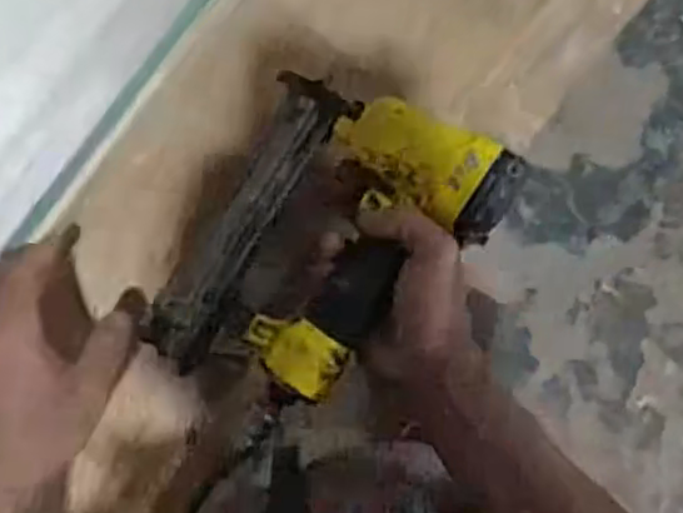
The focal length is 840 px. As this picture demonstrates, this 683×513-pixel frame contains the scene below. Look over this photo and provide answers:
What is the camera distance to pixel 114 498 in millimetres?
616

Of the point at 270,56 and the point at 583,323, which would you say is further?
the point at 583,323

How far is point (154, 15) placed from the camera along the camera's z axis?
0.626 metres

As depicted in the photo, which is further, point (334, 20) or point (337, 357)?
point (334, 20)

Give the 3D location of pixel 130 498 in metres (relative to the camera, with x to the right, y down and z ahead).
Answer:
(-0.153, 0.176, 0.614)

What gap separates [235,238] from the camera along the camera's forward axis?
0.555m

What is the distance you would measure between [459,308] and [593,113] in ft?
3.419

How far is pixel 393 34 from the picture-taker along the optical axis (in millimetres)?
626

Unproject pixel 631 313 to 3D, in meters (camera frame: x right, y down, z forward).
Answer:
(0.498, 0.098, 1.431)

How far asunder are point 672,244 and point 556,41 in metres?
0.947

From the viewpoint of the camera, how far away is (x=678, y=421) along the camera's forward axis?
1404 millimetres

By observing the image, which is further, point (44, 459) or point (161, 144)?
point (161, 144)

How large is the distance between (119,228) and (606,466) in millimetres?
1042

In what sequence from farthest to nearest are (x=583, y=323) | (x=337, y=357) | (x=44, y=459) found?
(x=583, y=323) > (x=337, y=357) > (x=44, y=459)

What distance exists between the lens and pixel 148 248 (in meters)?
0.613

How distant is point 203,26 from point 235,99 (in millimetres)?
56

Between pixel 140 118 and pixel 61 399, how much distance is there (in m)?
0.224

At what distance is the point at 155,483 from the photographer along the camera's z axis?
0.608 metres

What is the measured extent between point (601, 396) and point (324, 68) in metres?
0.973

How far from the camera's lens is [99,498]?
61.4 cm

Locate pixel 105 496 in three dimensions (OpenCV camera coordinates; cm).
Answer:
(-17.2, 17.5, 61.5)

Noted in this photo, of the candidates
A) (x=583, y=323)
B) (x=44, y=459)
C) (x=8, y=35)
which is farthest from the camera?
(x=583, y=323)

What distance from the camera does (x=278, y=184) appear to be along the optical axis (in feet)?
1.821
